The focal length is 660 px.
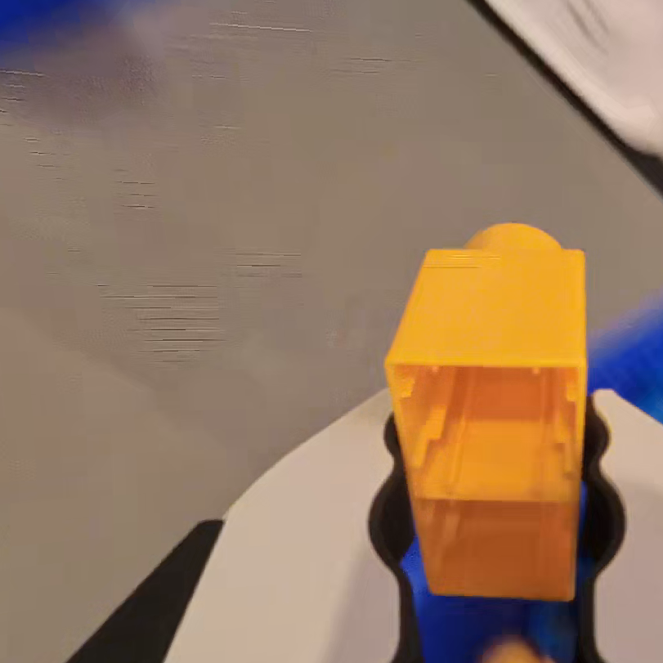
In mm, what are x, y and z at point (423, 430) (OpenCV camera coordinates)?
(16, 17, 111)

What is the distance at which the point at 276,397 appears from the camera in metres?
0.388

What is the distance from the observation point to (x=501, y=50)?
1.666ft

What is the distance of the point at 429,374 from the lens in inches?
4.31

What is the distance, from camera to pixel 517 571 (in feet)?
0.391

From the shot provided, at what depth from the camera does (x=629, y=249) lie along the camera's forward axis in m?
0.398

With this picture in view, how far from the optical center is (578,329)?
10.2 cm

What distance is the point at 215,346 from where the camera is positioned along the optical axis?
0.413m

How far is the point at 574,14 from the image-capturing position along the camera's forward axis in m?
0.509

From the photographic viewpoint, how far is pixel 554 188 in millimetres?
432
